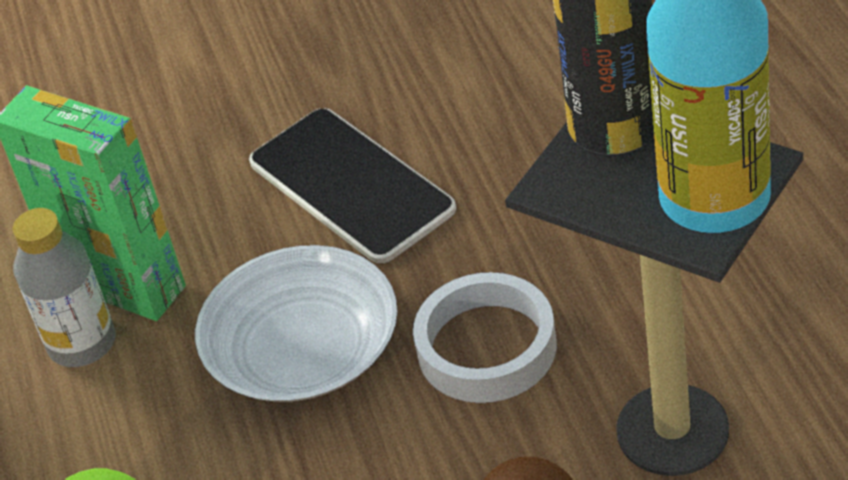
The range from the camera to the phone near column 353, row 185 is 4.8 ft.
The estimated depth of the bottle near column 61, row 290 from the camera is 4.4 ft.
Between the point at column 604, row 181 and the point at column 775, row 49, the one closer to the camera is the point at column 604, row 181.
